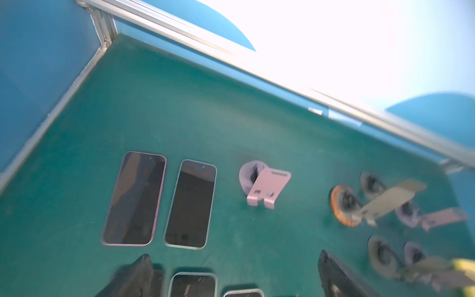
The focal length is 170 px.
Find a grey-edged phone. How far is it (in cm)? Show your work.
Position in the image: (190, 204)
Endpoints: (172, 201), (211, 208)
Apparent size = sqrt((211 - 172)^2 + (208 - 201)^2) = 40 px
Actual size ≈ 7.1 cm
Depth = focal length * actual size / apparent size = 170 * 7.1 / 40 = 30.2 cm
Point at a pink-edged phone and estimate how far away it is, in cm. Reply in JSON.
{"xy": [133, 198], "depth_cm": 28.0}
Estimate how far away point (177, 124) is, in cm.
35.9
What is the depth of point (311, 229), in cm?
36.7
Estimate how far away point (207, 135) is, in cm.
37.3
